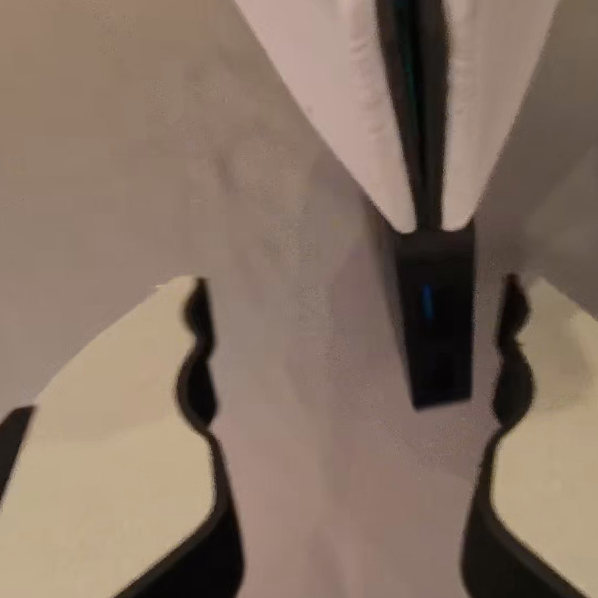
For this image, determine the depth of the point at (433, 329). Roughly is fine. Tell me briefly. -> About 10 cm.
How far from the camera would you say the point at (127, 519) is? Roughly is fine. Answer in a sentence. -> The camera is 7 cm from the point at (127, 519).
What's the 3D distance the point at (483, 512) to the point at (194, 71)? Roughly is fine. Tell me briefly. -> Approximately 26 cm.
Give me the depth of the point at (239, 130). Roughly is fine. Tell me briefly. -> 29 cm or so.
distance camera the point at (194, 71)
Roughly is fine. Tell me briefly. -> Depth: 29 cm.
Work out which of the point at (581, 347) and the point at (483, 512) is closer to the camera. Answer in a sentence. -> It's the point at (483, 512).
I want to know how far the point at (19, 57) is from the camera. Roughly is fine. Tell me briefly. -> 30 cm, roughly.
Calculate the distance from the point at (581, 347) to the point at (127, 519). Roughly is fine. Answer in a sentence. -> It's about 7 cm.
